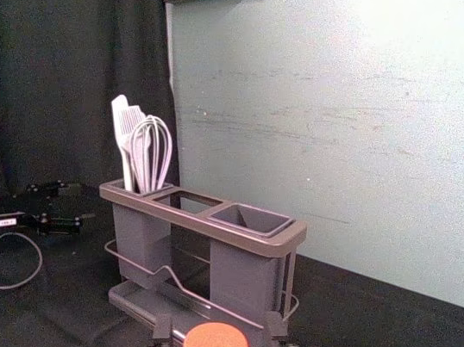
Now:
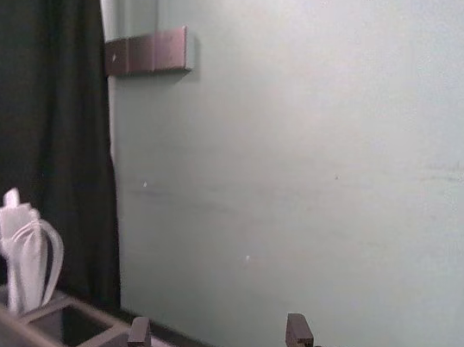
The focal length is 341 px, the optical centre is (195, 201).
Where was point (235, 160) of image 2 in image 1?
[298, 82]
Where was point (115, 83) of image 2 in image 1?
[172, 10]
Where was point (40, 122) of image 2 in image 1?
[104, 54]
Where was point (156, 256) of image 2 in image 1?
[216, 182]
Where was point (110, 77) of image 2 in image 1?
[168, 4]
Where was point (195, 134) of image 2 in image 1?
[256, 58]
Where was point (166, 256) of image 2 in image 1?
[226, 182]
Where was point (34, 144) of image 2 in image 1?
[100, 75]
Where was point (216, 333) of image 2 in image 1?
hidden
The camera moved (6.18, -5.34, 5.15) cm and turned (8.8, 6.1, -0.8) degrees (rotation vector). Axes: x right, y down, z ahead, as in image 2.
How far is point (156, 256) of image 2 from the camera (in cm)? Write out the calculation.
In image 1: (216, 182)
Lens distortion: small
Corrected for the turn = (216, 182) rotated by (-8.8, -6.1, 0.8) degrees = (179, 235)
Parallax in x = 179 - 156 = 23 px
Pixels from centre = 179 - 195 = -16 px
Depth = (focal length * move right - pixels from centre * move ahead) / parallax = (341 * 6.18 - (-16) * 5.15) / 23 = (2107.38 - (-82.4)) / 23 = 2189.78 / 23 = 95.2 cm
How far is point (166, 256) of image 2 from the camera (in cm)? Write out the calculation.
In image 1: (226, 182)
Lens distortion: small
Corrected for the turn = (226, 182) rotated by (-8.8, -6.1, 0.8) degrees = (189, 235)
Parallax in x = 189 - 166 = 23 px
Pixels from centre = 189 - 195 = -6 px
Depth = (focal length * move right - pixels from centre * move ahead) / parallax = (341 * 6.18 - (-6) * 5.15) / 23 = (2107.38 - (-30.9)) / 23 = 2138.28 / 23 = 93.0 cm
